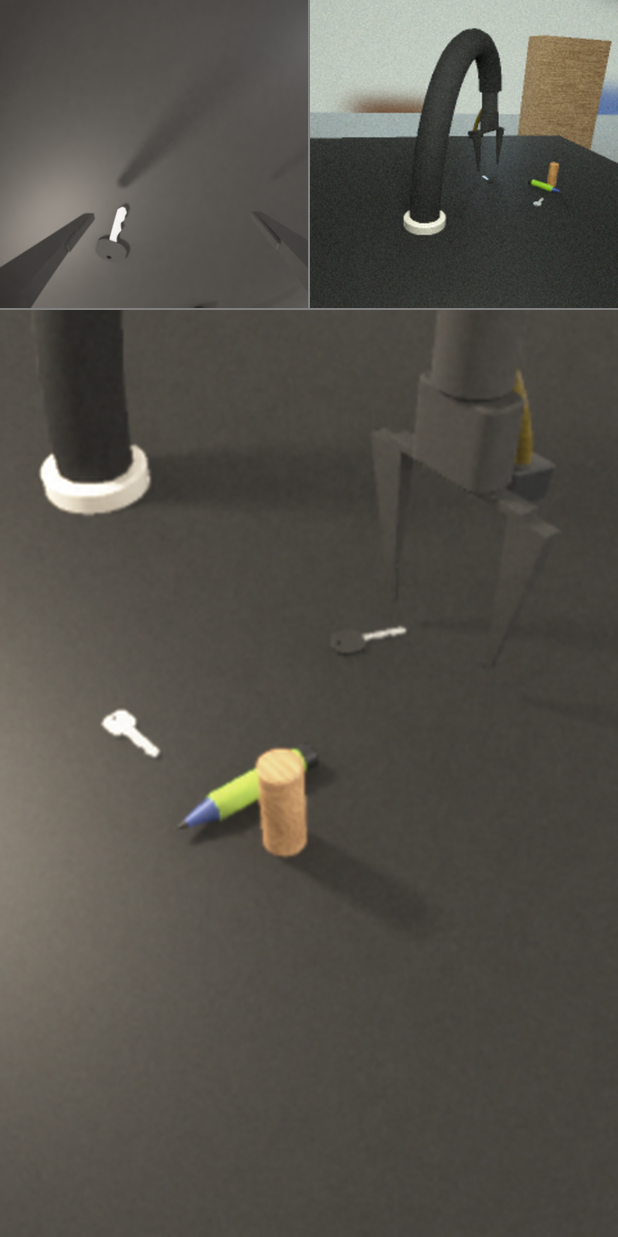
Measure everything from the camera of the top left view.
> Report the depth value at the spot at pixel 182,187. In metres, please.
About 0.111 metres.
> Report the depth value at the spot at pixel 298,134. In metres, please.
About 0.097 metres.
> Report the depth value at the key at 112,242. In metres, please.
About 0.122 metres.
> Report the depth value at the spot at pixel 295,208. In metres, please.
About 0.109 metres.
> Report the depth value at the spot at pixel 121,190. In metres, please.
About 0.115 metres.
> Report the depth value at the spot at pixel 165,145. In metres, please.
About 0.106 metres.
